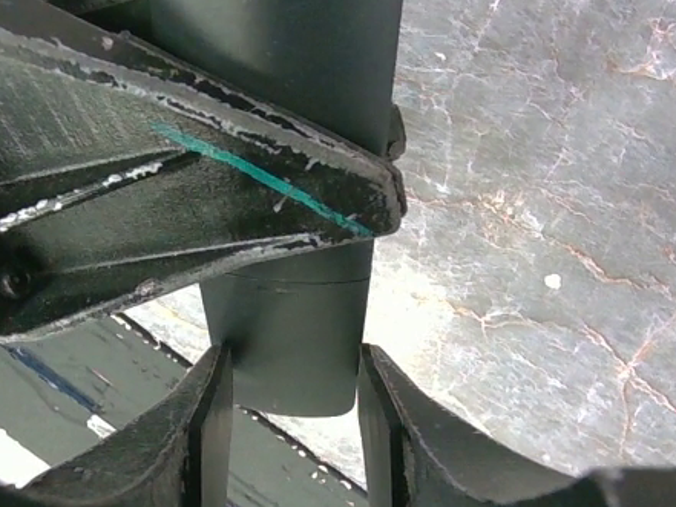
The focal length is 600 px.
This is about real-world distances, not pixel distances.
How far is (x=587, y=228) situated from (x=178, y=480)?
0.776ft

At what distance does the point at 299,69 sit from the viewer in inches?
3.57

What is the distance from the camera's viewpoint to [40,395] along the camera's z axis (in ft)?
1.104

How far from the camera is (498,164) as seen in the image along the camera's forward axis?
269 mm

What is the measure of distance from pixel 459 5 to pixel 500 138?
58 millimetres

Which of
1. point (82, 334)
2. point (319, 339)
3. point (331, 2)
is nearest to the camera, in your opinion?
point (331, 2)

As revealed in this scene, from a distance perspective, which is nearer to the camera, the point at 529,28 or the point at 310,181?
the point at 310,181

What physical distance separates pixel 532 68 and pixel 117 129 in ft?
0.684

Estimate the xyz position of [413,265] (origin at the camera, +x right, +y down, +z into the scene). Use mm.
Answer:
(35, 6, 286)

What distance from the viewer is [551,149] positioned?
264mm

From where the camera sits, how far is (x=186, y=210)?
0.340 ft

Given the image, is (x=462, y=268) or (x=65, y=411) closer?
(x=462, y=268)

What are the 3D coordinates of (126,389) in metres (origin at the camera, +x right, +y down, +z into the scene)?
(-0.119, 0.077, 0.328)

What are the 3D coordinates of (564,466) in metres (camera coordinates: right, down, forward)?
(0.114, 0.107, 0.301)

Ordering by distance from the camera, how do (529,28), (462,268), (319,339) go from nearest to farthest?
(319,339) → (529,28) → (462,268)

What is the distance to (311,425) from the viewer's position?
31.7 centimetres

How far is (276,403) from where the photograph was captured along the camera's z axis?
155 millimetres

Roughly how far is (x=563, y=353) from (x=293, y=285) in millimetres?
202

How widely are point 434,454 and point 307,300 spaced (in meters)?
0.054

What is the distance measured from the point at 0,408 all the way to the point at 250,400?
265 millimetres

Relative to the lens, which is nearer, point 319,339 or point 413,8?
point 319,339

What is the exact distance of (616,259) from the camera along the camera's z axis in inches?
10.69

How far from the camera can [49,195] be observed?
3.79 inches
